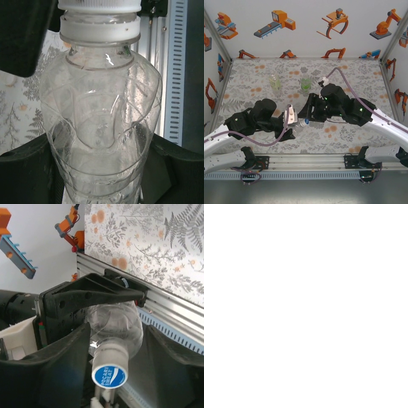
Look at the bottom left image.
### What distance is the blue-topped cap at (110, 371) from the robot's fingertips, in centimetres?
roughly 4 cm

